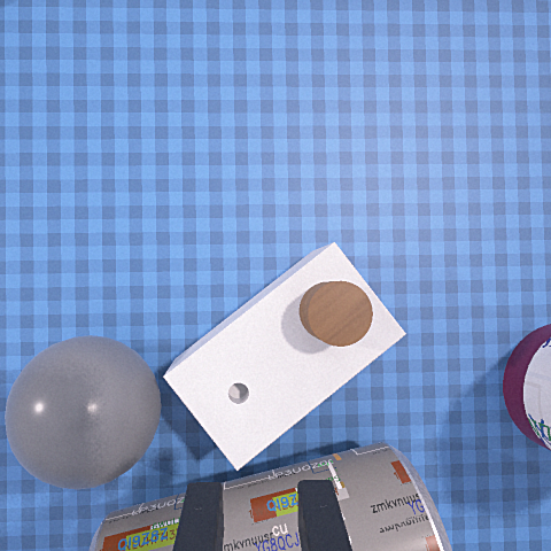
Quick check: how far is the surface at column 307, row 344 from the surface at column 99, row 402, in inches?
3 in.

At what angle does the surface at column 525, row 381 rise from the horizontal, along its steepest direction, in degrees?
89°.

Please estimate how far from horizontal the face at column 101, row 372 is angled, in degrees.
49°.

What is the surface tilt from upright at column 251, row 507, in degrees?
24°.

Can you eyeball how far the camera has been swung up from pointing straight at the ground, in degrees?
7°.

